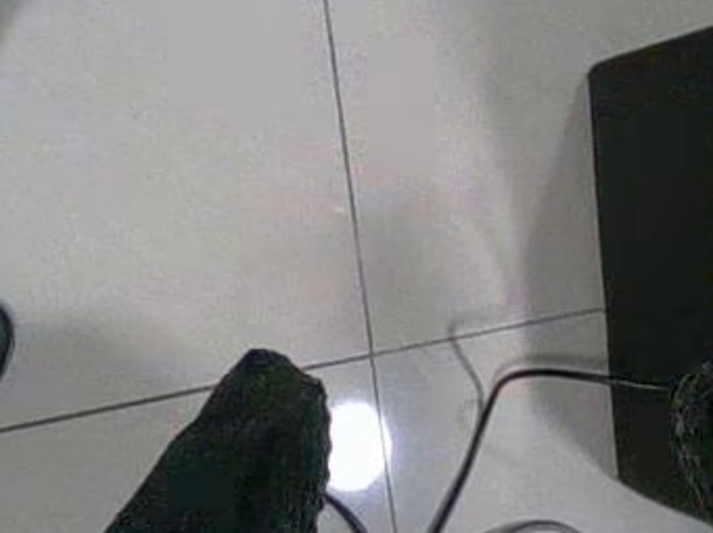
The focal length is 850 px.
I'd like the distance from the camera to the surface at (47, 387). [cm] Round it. 64 cm
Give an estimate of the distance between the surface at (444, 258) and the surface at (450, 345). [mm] 78 mm
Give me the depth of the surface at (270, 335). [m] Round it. 0.69 m
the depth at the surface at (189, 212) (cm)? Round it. 66 cm
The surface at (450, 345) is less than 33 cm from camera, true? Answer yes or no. no
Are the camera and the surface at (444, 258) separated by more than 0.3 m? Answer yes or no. yes
